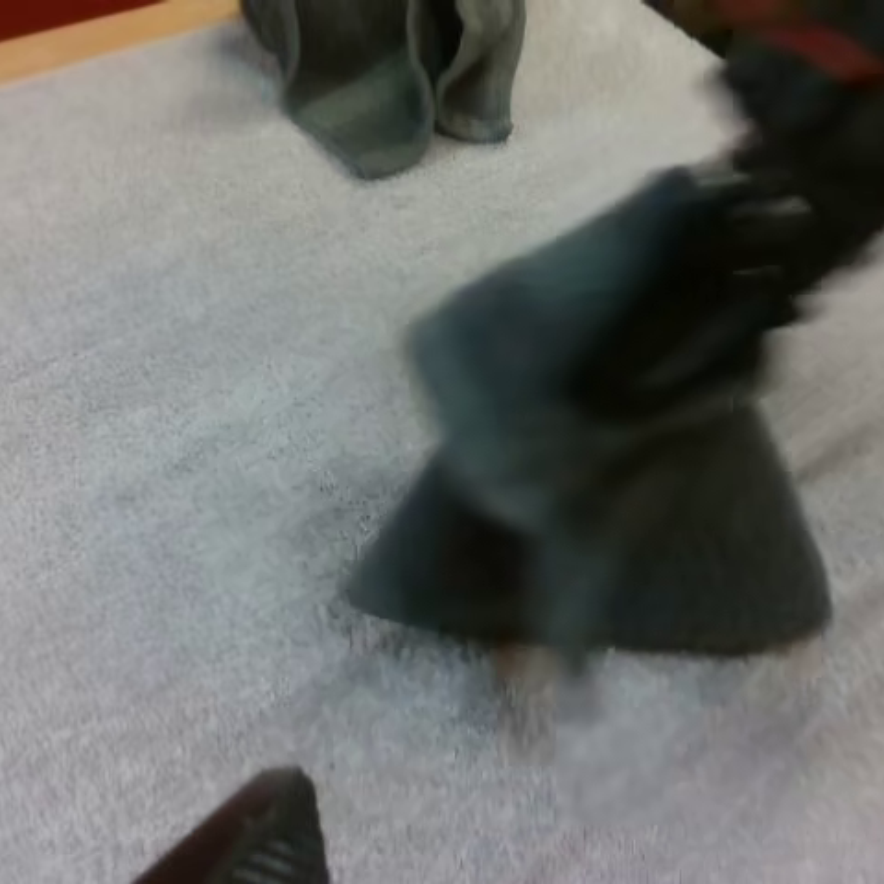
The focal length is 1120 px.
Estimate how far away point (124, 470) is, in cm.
45.2
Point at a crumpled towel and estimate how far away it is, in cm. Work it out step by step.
Location: (382, 76)
Endpoints: (282, 90), (511, 90)
Span in the image = 511 − 282 = 229 px
True span ≈ 12.3 cm
Depth = focal length × true span / span in the image = 1120 × 12.3 / 229 = 60.2 cm
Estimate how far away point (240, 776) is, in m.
0.39
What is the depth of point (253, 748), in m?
0.40
